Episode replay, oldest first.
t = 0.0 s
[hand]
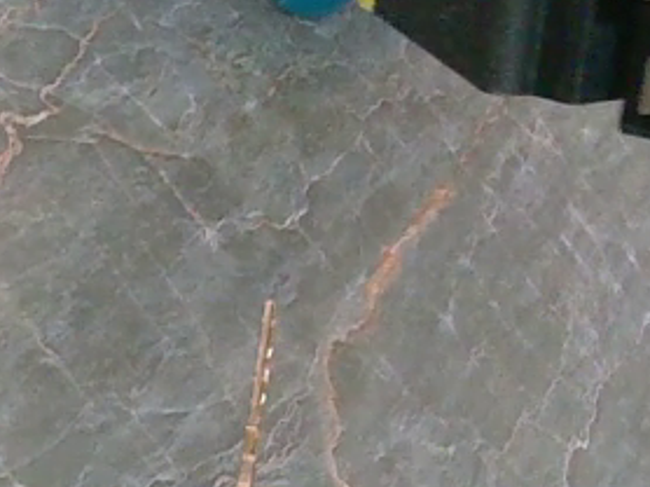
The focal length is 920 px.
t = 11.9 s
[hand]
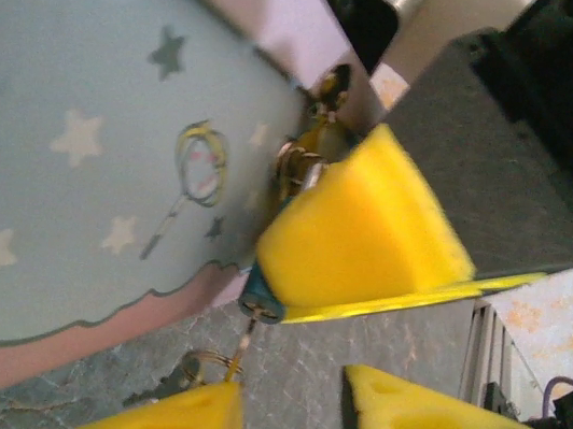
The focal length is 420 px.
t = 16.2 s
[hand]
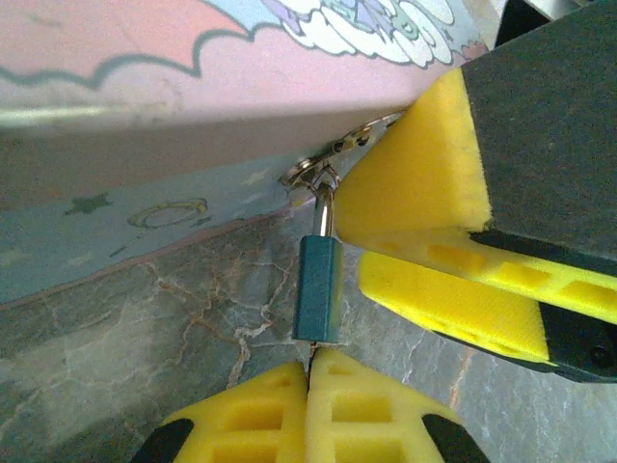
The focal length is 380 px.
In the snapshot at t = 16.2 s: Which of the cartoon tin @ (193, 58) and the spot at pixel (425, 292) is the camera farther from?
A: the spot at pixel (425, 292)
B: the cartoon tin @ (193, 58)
A
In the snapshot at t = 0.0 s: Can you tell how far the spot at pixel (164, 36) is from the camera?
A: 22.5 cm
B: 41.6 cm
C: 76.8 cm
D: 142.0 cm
A
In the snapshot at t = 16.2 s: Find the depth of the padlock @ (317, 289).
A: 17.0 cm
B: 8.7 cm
B
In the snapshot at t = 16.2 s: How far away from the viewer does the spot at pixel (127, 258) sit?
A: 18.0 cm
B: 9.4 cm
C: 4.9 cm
B
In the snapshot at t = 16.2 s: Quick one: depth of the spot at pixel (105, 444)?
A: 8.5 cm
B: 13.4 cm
A
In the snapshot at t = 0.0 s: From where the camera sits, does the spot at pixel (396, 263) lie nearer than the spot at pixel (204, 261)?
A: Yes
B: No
B
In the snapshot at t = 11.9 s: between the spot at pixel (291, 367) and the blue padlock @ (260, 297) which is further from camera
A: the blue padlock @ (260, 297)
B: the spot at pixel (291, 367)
B
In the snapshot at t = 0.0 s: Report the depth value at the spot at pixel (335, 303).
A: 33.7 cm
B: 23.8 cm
B
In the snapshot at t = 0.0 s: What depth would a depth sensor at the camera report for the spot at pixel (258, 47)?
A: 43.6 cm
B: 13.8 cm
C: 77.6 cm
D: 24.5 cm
D
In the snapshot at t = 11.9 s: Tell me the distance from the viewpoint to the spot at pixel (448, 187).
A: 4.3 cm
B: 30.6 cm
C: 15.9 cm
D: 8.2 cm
D
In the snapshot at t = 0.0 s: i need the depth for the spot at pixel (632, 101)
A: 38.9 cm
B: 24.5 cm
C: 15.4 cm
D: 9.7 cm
C
